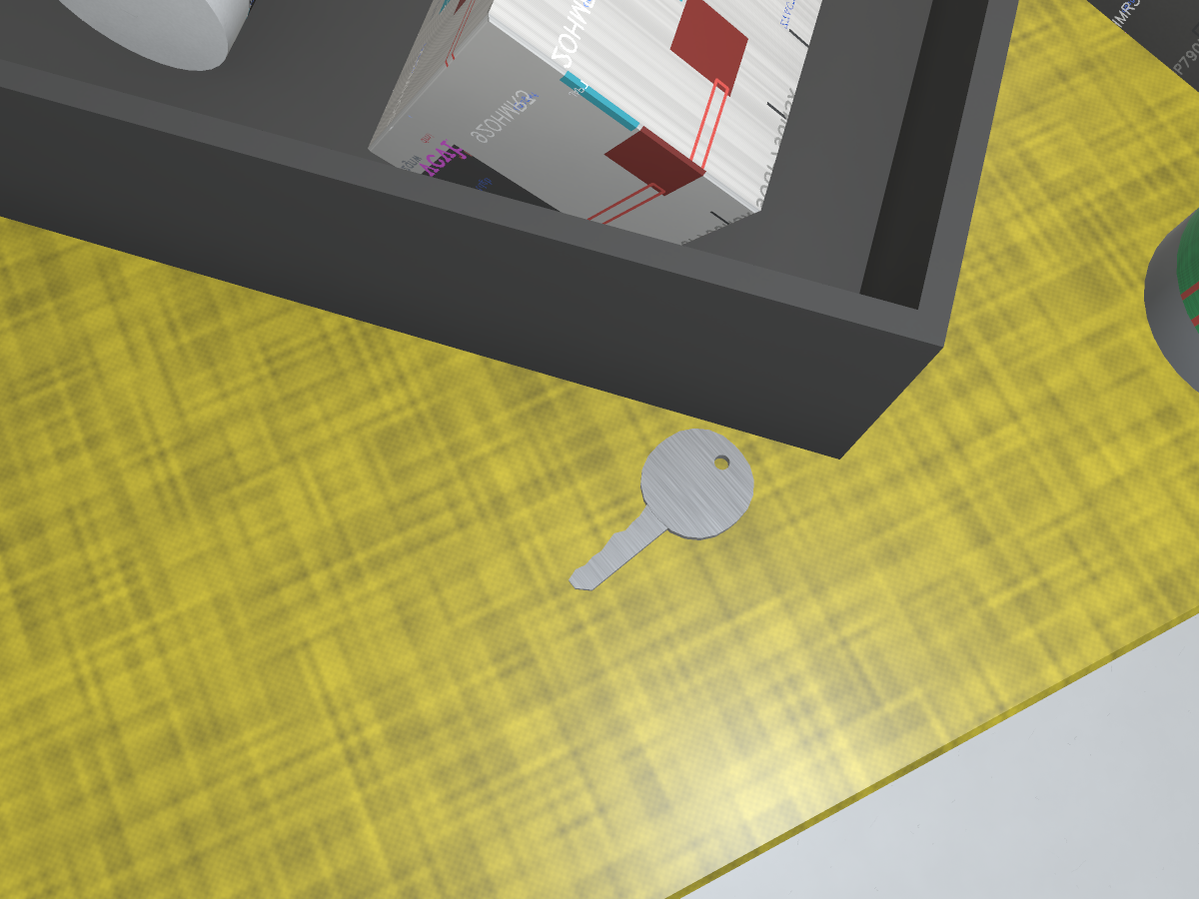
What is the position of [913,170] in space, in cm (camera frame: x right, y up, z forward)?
(7.6, 6.7, 21.8)

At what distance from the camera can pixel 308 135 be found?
0.262m

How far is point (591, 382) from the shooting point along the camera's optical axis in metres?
0.239

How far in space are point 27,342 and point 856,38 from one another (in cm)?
25.2

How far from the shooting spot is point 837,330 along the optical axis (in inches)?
6.76

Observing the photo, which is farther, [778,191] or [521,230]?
[778,191]

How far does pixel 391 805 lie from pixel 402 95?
165 millimetres

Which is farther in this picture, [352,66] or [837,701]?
[352,66]

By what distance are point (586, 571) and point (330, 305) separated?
100 millimetres

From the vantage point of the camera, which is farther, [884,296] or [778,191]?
[778,191]

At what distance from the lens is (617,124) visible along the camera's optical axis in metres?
0.178

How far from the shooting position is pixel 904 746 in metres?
0.217

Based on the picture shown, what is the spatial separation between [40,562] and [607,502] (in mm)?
145

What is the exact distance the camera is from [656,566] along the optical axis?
0.753ft

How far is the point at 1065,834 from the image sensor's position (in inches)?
33.65

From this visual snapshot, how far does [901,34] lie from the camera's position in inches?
10.71

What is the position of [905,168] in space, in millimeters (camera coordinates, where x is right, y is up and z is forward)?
(78, 72, 232)
